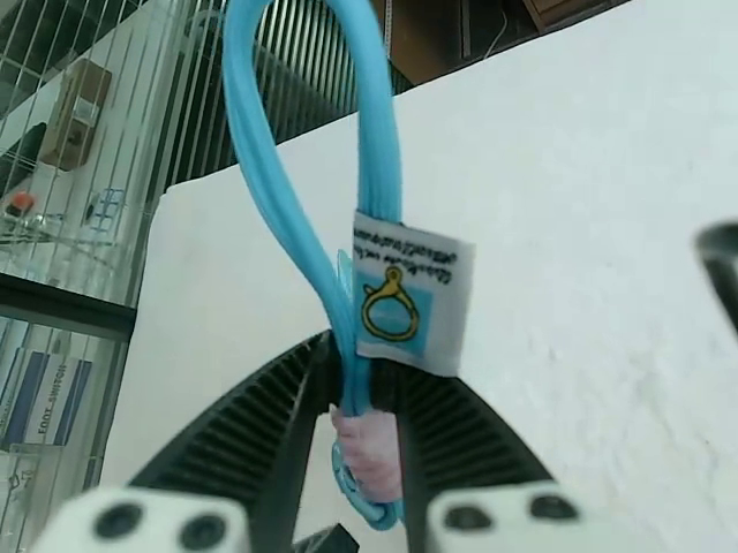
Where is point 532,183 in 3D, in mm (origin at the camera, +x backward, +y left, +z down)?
(-484, -141, -87)

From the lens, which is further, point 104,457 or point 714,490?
point 104,457

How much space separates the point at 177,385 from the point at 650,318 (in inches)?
23.05

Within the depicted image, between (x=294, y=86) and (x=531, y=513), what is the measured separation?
1.38 meters

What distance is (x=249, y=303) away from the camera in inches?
26.47

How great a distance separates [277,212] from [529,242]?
381mm

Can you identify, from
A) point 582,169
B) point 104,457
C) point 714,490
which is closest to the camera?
point 714,490

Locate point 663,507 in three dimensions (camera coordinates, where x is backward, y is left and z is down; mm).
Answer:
(-339, -184, 150)

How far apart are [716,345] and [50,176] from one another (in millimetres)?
900

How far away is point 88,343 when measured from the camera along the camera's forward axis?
828 millimetres

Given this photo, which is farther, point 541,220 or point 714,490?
point 541,220

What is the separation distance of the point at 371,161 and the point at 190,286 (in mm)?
715

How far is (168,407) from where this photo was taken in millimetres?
702

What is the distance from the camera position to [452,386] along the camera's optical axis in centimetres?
11.0

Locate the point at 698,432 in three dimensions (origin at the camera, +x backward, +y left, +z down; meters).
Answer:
(-0.342, -0.209, 0.102)

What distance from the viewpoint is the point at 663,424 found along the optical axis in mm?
356

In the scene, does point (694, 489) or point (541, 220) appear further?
point (541, 220)

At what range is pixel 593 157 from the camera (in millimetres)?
456

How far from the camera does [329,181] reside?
2.170ft

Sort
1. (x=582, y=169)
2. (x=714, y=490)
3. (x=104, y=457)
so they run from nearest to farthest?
(x=714, y=490) < (x=582, y=169) < (x=104, y=457)

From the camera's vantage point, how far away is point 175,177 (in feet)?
3.25

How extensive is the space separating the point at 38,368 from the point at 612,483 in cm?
79.0

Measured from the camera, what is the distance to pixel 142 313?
0.82m
